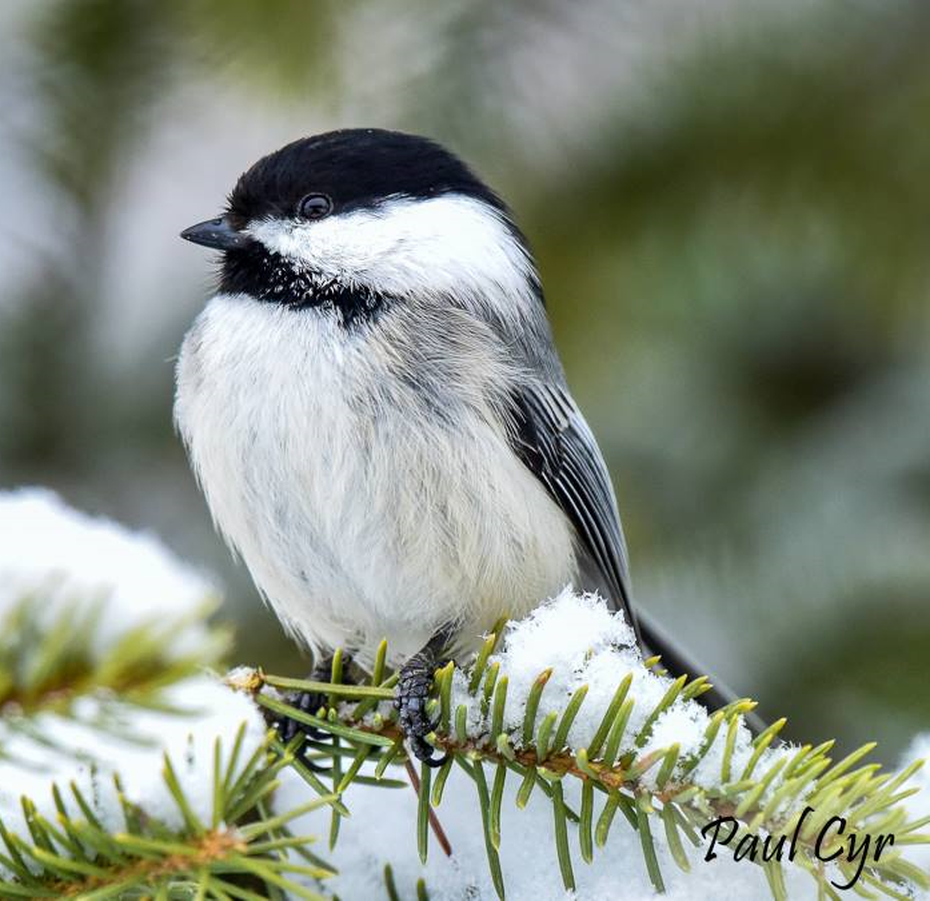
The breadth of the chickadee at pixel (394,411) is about five centimetres.
